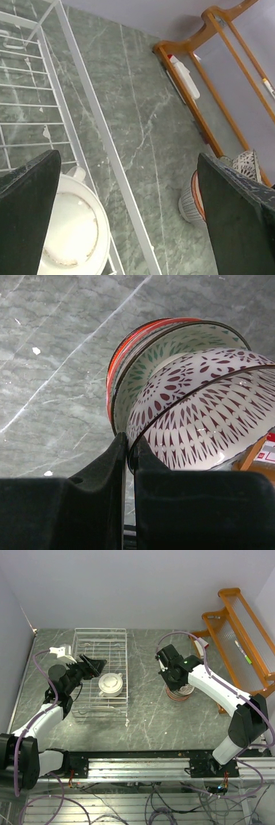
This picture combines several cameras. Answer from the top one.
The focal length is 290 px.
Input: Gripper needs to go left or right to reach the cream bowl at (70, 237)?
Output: left
